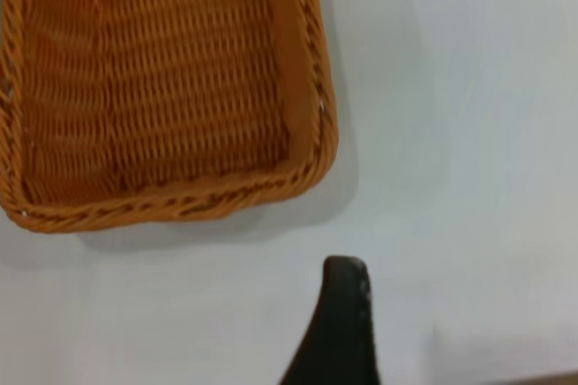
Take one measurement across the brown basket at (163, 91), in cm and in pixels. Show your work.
Real span ≈ 19.4 cm
Opposite edges: (2, 34), (319, 16)
Span in pixels = √((319 - 2)² + (34 - 16)²) = 318 px
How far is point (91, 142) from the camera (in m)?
0.466
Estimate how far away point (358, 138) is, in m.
0.458
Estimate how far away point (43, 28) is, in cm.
45.4
